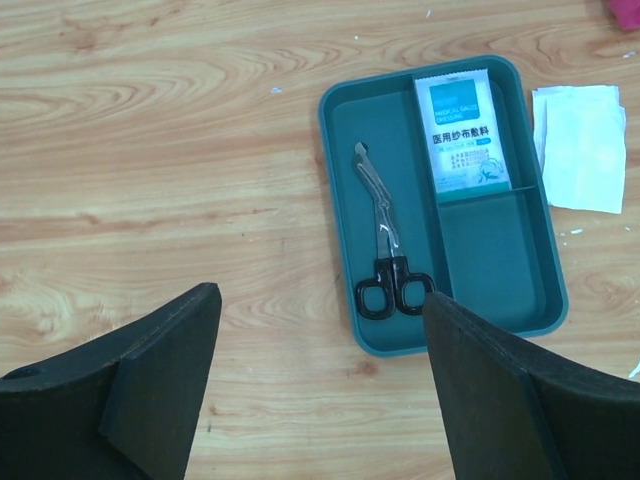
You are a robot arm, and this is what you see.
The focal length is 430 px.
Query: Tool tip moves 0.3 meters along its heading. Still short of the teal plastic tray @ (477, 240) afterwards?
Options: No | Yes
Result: No
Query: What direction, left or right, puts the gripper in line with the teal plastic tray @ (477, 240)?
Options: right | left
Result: right
